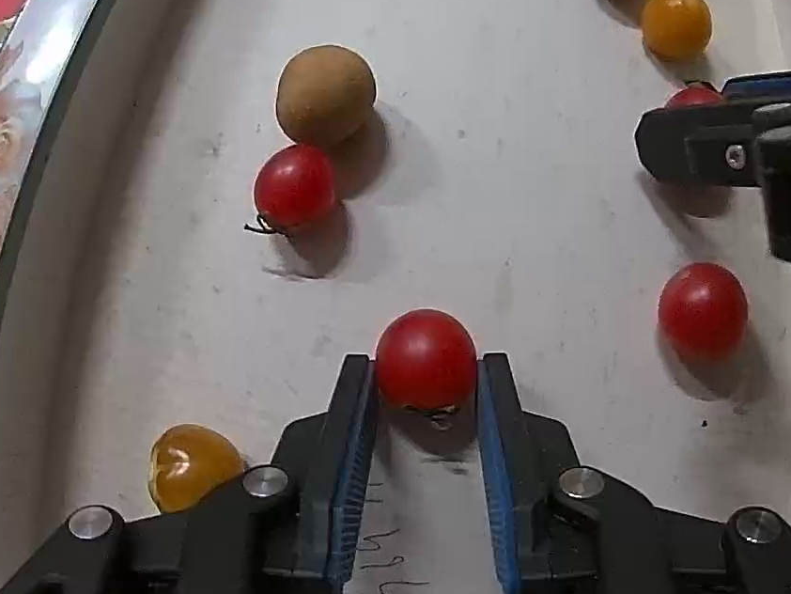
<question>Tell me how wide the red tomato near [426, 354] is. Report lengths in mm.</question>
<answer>20</answer>
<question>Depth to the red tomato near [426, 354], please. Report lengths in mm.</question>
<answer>113</answer>
